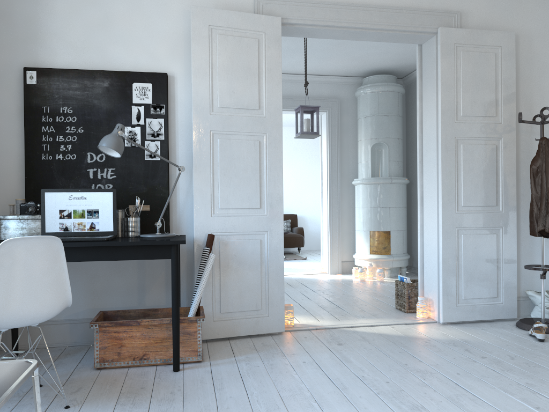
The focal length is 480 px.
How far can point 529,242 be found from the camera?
3.99 m

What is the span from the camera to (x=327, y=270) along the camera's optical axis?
269 inches

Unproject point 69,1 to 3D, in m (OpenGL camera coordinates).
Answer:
(-1.42, 1.48, -3.31)

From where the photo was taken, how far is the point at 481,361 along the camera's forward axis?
287cm

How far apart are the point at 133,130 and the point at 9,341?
1666 millimetres

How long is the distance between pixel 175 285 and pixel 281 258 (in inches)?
39.7

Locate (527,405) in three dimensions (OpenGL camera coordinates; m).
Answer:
(1.18, -0.89, -2.21)

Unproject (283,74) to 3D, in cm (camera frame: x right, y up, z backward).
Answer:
(13, 194, -657)

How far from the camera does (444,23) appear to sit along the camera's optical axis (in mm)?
3794

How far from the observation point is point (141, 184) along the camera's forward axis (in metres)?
3.35

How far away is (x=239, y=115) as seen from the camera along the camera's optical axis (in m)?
3.41

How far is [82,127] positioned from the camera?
328 centimetres

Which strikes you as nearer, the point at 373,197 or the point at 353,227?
the point at 373,197

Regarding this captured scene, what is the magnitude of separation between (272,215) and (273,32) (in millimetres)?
1346

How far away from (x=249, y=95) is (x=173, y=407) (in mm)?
2157

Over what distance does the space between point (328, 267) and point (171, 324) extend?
4189 mm

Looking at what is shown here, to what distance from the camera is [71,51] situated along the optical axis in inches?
130

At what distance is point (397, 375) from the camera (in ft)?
8.67

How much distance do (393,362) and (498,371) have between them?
1.90 feet

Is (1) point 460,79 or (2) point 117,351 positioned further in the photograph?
(1) point 460,79

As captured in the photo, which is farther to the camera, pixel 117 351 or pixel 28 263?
pixel 117 351

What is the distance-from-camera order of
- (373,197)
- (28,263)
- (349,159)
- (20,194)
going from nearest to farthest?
(28,263) < (20,194) < (373,197) < (349,159)

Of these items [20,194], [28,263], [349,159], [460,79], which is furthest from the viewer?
[349,159]
